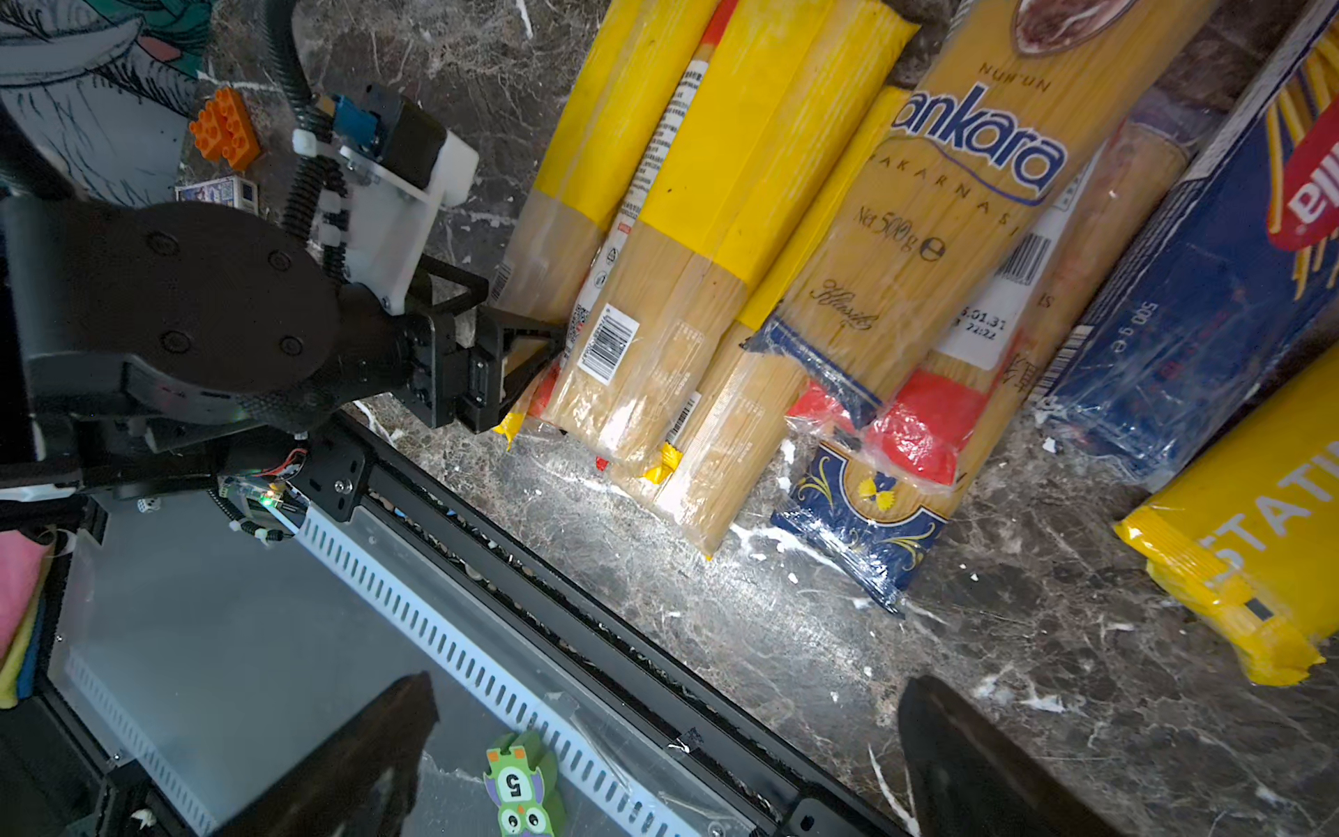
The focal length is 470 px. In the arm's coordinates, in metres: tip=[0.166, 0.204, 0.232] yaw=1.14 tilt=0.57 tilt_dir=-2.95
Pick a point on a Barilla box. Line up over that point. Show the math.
Barilla box: at (1220, 286)
Where the gripper would land: (776, 517)
Error right in the picture ≈ 0.186 m
Error up in the picture ≈ 0.105 m
Picture right, in the arm's axes = (cos(yaw), sin(yaw)) = (cos(1.14), sin(1.14)) = (0.418, 0.909)
Picture up, in the arm's axes = (-sin(yaw), cos(yaw)) = (-0.909, 0.418)
Move = error right · picture right + error up · picture up = 0.186 · (0.418, 0.909) + 0.105 · (-0.909, 0.418) = (-0.018, 0.213) m
Target = tip + move = (0.166, 0.204) + (-0.018, 0.213) = (0.148, 0.417) m
Length of the move = √((-0.018)² + 0.213²) = 0.214 m
Lined up already (within 0.02 m)? 0.214 ≥ 0.02, so no
